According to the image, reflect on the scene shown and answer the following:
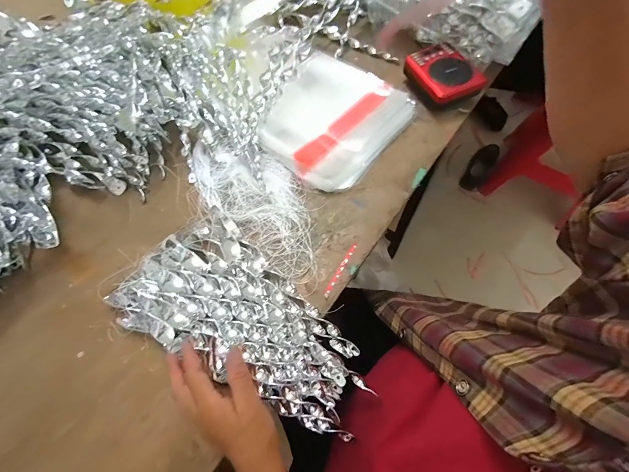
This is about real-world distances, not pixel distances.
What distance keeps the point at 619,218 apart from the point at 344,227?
28.9cm

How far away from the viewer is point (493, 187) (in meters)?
1.420

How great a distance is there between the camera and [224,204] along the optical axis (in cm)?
47.7

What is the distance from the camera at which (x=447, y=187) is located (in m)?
1.345

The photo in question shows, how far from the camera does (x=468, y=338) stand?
0.979ft

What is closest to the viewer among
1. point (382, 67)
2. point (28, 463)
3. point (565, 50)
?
point (565, 50)

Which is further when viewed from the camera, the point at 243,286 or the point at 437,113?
the point at 437,113

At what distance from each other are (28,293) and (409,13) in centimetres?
79.5

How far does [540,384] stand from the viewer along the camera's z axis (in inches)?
8.29

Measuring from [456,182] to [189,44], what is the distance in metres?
1.165

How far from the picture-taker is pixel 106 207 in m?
0.500

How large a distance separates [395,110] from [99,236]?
0.528 meters

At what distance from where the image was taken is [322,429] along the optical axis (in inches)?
13.16

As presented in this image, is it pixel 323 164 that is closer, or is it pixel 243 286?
pixel 243 286

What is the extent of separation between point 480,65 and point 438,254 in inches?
33.28

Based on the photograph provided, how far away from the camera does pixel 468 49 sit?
53.5 centimetres

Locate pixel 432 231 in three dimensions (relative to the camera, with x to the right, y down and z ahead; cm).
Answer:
(50.4, -2.0, 129.8)

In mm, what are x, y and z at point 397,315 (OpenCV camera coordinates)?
(117, 112, 429)

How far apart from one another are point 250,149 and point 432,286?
38.03 inches

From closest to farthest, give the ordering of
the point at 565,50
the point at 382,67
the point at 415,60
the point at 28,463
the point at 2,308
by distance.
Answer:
the point at 565,50 < the point at 28,463 < the point at 2,308 < the point at 415,60 < the point at 382,67

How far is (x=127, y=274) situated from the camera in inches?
16.85

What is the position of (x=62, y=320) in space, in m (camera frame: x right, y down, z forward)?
(-0.345, 0.116, 0.417)

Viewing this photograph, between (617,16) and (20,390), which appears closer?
(617,16)
